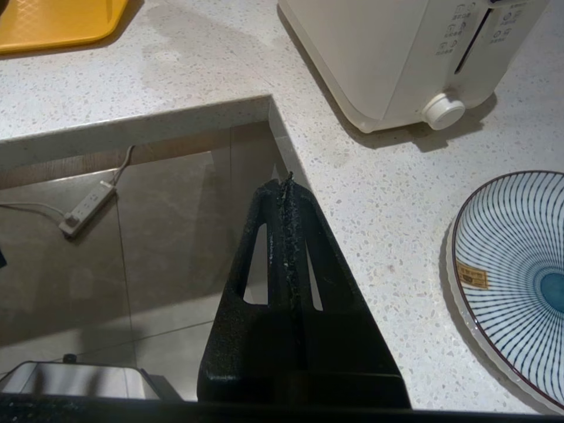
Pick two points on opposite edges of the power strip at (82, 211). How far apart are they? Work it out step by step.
Actual size ≈ 21.9 cm
Edge pixels: (63, 233), (108, 183)
Size in pixels = √((108 - 63)² + (233 - 183)²) = 67 px
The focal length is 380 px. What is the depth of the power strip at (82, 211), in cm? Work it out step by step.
Depth = focal length · actual size / size in pixels = 380 · 21.9 / 67 = 124.2 cm
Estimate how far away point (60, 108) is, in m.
0.347
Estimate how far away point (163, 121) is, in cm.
36.2
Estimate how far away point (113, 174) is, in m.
1.347
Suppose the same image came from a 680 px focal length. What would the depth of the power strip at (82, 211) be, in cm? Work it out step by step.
Depth = focal length · actual size / size in pixels = 680 · 21.9 / 67 = 222.3 cm
